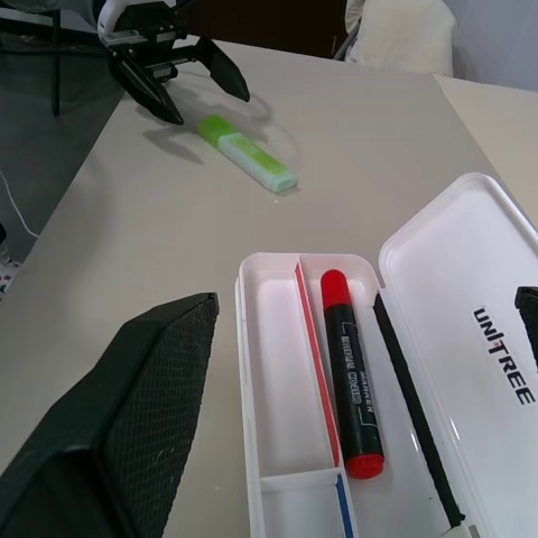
How about the red marker, does it exceed 3 centimetres across?
(1) No
(2) Yes

1

From where this photo was taken, how far away is the green highlighter?
(1) 84.8 centimetres
(2) 38.8 centimetres

2

camera to the thin black strip located at (455,516) distance pls
(1) 19.6 centimetres
(2) 32.4 centimetres

1

